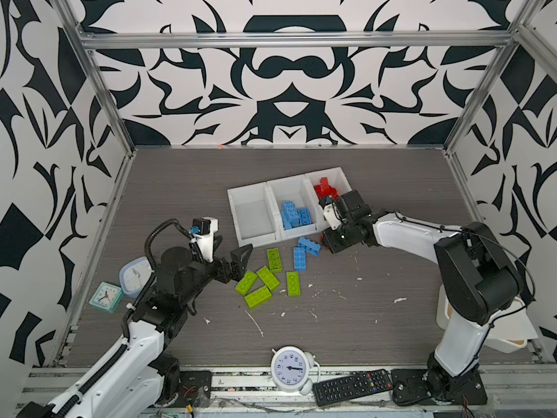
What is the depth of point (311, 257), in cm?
96.1
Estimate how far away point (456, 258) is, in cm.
50.6
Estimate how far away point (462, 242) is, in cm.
55.1
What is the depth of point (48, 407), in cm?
43.2
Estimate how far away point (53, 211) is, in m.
0.872
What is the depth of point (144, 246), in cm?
57.6
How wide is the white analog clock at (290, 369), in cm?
8.4
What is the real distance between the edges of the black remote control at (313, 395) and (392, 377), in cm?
18.5
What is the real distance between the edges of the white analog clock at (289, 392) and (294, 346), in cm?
9.0
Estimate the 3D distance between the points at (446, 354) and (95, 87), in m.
1.149
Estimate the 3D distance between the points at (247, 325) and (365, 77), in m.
0.813
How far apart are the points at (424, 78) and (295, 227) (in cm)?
62.9
